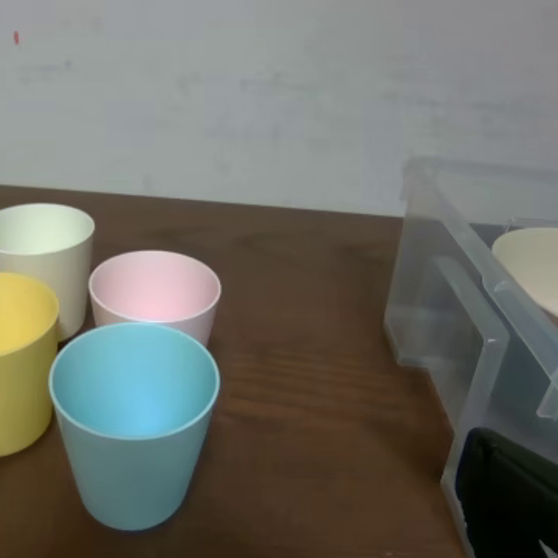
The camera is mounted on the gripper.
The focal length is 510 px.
[request] gap between jaw tips and the blue cup located at [134, 374]? (Unit: mm) Answer in a sentence.
[reply] Measured from the fingertips, the blue cup located at [134, 374] is 182 mm away.
[request] Work out how far left or right the pink cup located at [151, 285] is from the claw. (Unit: mm) Answer in a sentence.
[reply] The left/right gap between the gripper fingers and the pink cup located at [151, 285] measures 38 mm to the left.
[request] how far in front of the tool tip is the pink cup located at [151, 285], along the approach
(Unit: mm) Answer in a sentence.
[reply] The along-axis distance from the fingertips to the pink cup located at [151, 285] works out to 228 mm.
